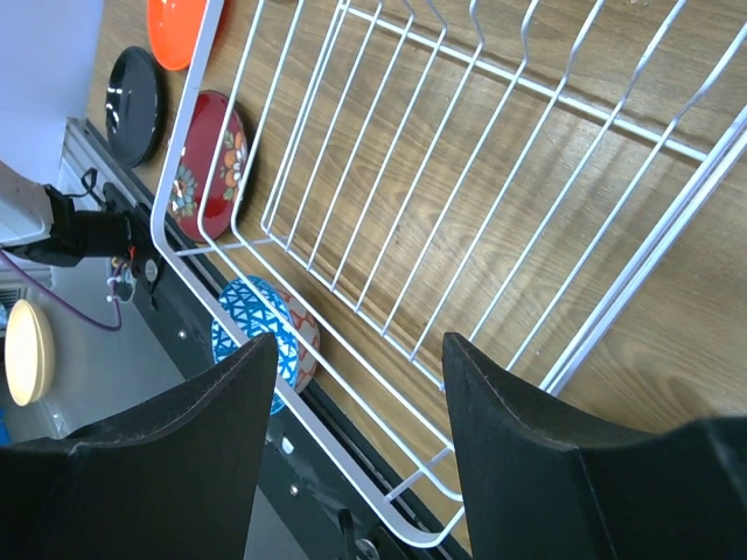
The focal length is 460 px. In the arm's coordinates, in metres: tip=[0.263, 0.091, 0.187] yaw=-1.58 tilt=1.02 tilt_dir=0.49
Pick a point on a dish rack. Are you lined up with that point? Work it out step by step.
Dish rack: at (286, 232)
Where the gripper would land if it went straight down: (541, 306)
Gap right in the picture ~ -0.239 m
Gap up in the picture ~ 0.061 m
Picture right, in the arm's axes = (cos(yaw), sin(yaw)) = (cos(-1.58), sin(-1.58)) = (-0.009, -1.000)
Picture up, in the arm's axes = (-sin(yaw), cos(yaw)) = (1.000, -0.009)
Move = gap right * picture right + gap up * picture up = -0.239 * (-0.009, -1.000) + 0.061 * (1.000, -0.009) = (0.063, 0.238) m
New position = tip + move = (0.263, 0.091) + (0.063, 0.238) = (0.326, 0.329) m
Distance to move = sqrt(0.063**2 + 0.238**2) = 0.246 m
Lined up (within 0.02 m)? 0.246 >= 0.02, so no
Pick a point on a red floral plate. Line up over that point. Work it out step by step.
Red floral plate: at (188, 189)
Where the gripper would land if it went straight down: (541, 306)
Gap right in the picture ~ -0.396 m
Gap up in the picture ~ 0.120 m
Picture right, in the arm's axes = (cos(yaw), sin(yaw)) = (cos(-1.58), sin(-1.58)) = (-0.009, -1.000)
Picture up, in the arm's axes = (-sin(yaw), cos(yaw)) = (1.000, -0.009)
Move = gap right * picture right + gap up * picture up = -0.396 * (-0.009, -1.000) + 0.120 * (1.000, -0.009) = (0.124, 0.395) m
New position = tip + move = (0.263, 0.091) + (0.124, 0.395) = (0.387, 0.486) m
Distance to move = sqrt(0.124**2 + 0.395**2) = 0.414 m
Already lined up (within 0.02 m)? 0.414 >= 0.02, so no
